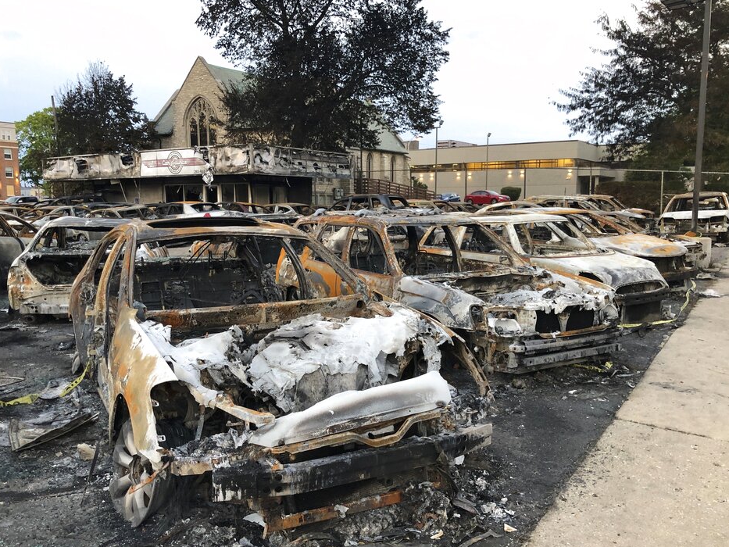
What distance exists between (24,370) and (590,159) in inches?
2430

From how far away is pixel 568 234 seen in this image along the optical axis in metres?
9.47

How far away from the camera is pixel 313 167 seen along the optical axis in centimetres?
2979

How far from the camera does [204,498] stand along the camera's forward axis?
9.64 feet

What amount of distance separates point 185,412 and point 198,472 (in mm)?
681

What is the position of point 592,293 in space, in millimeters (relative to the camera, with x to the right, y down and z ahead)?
(2423, 212, 6070)

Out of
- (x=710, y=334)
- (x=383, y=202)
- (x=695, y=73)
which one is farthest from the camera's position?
(x=695, y=73)

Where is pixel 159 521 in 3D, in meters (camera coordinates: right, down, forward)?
(-1.18, 1.42, 3.23)

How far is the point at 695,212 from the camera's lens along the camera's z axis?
15705 millimetres

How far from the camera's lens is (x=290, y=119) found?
31031mm

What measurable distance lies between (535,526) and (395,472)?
1.06 m

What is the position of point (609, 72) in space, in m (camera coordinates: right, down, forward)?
(12.98, -10.68, 30.51)

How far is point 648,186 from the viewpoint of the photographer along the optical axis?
32.8 meters

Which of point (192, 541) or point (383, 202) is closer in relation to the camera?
point (192, 541)

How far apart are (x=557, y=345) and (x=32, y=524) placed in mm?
4561

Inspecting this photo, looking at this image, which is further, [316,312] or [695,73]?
[695,73]

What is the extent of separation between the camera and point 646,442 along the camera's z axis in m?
4.59

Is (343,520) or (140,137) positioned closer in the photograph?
(343,520)

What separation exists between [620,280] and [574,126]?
27144 mm

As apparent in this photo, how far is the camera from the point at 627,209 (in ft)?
60.7

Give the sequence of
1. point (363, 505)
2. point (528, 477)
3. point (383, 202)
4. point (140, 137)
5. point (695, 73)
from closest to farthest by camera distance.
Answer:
point (363, 505) → point (528, 477) → point (383, 202) → point (695, 73) → point (140, 137)

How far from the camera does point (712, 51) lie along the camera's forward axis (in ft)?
89.1

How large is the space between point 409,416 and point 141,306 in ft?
6.42
